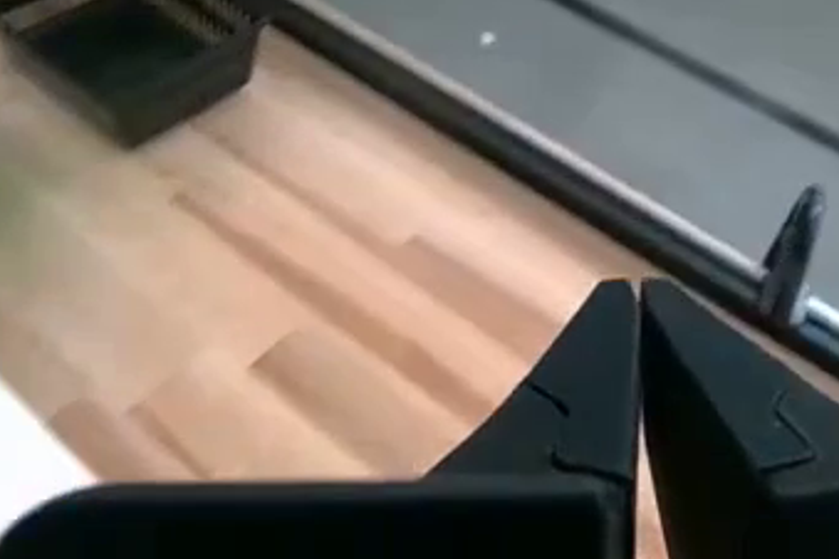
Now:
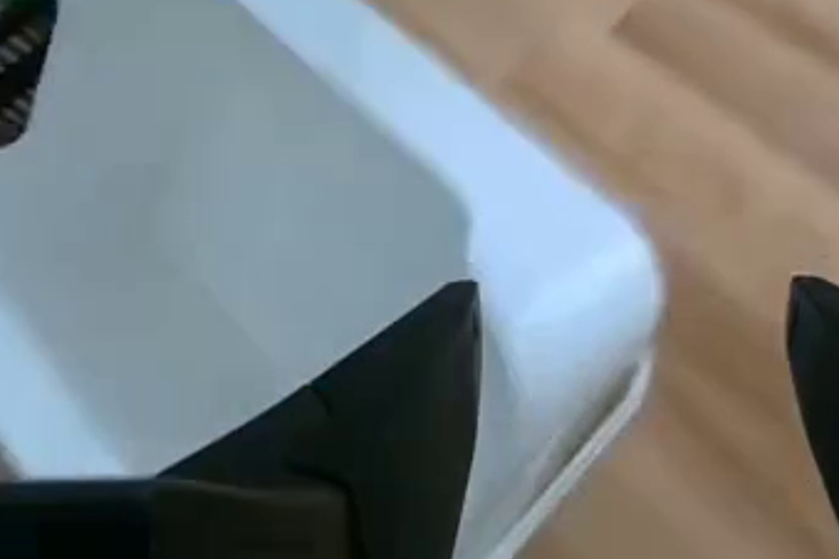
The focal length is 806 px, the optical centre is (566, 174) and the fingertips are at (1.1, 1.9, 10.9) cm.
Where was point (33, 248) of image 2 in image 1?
out of view
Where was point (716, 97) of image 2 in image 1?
[340, 436]
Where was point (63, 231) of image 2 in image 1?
out of view
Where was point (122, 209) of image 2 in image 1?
out of view
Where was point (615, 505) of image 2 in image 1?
out of view
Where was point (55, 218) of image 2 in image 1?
out of view
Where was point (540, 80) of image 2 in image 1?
[166, 411]
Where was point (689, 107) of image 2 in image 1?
[313, 445]
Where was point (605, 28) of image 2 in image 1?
[243, 364]
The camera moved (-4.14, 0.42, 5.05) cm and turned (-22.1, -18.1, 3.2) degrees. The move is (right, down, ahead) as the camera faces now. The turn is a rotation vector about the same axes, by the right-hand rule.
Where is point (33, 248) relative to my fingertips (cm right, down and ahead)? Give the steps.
In image 1: out of view, so can't triangulate
Depth: about 23.9 cm
Right of the camera: about -16.0 cm
Down from the camera: about 2.2 cm
Offset = (right, down, depth) - fingertips = (-16.0, 2.2, 23.9) - (1.1, 1.9, 10.9) = (-17.1, 0.3, 13.0) cm
Between the fingers? no
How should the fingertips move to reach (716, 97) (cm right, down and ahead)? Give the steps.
In image 1: (340, 436)
Lens distortion: small
With the camera's turn undone = (340, 436) rotated by (22.1, 18.1, -3.2) degrees = (613, 115)
Disparity in x = 613 - 716 = -103 px
Pixels from centre = 613 - 566 = 47 px
Depth = (focal length * move right - pixels from centre * move ahead) / disparity = (806 * (-4.14) - 47 * 5.05) / (-103) = (-3336.84 - 237.35) / (-103) = -3574.19 / (-103) = 34.7 cm
Right of the camera = (x - centre x) * depth / focal length = (716 - 566) * 34.7 / 806 = 6.5 cm
Down from the camera = (y - centre y) * depth / focal length = (97 - 174) * 34.7 / 806 = -3.3 cm
Offset = (right, down, depth) - fingertips = (6.5, -3.3, 34.7) - (1.1, 1.9, 10.9) = (5.4, -5.2, 23.8) cm
Between the fingers? no
